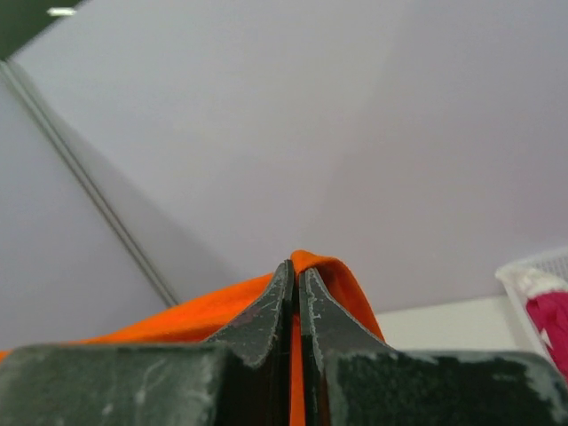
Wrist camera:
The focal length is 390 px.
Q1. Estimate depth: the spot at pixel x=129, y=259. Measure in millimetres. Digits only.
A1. 1134

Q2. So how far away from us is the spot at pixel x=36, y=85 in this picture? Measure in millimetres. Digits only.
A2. 985

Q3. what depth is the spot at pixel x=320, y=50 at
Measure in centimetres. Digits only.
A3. 71.9

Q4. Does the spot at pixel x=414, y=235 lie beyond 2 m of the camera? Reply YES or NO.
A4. NO

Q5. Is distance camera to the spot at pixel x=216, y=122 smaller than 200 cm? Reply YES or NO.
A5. YES

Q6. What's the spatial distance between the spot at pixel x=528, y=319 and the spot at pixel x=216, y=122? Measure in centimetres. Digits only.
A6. 72.8

